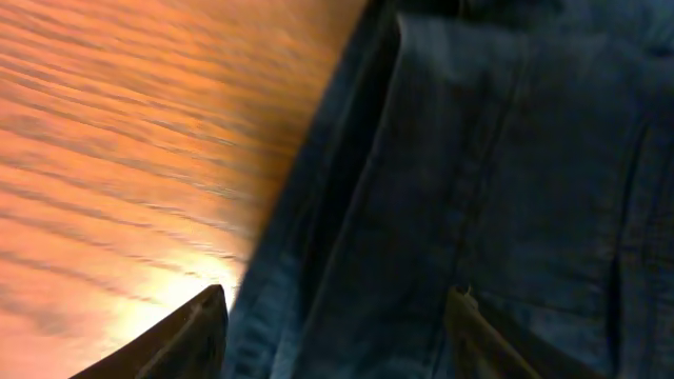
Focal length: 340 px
1. Guess how far the surface at (358, 337) is from the lens.
14.2 centimeters
2. How distant is the surface at (233, 350) from the surface at (359, 346)?
5.1 centimeters
3. Depth estimate for the surface at (189, 187), please.
13.7 centimeters
4. distance the surface at (189, 187) and the surface at (358, 337)
9.3 centimeters
5. Depth estimate for the surface at (108, 266), please.
13.4 centimeters
